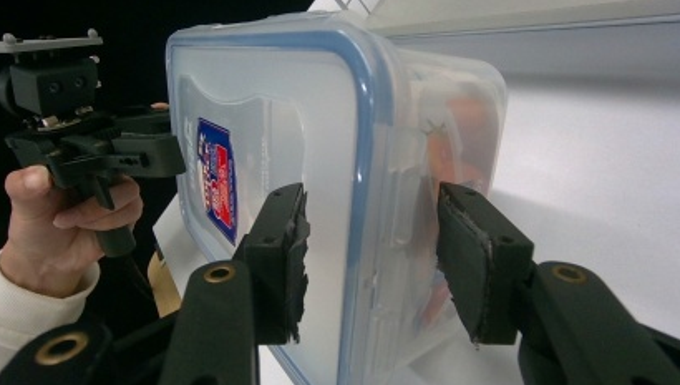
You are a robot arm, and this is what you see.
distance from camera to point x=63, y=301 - 292 mm
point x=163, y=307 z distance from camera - 376 mm
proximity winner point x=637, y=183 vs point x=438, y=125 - point x=438, y=125
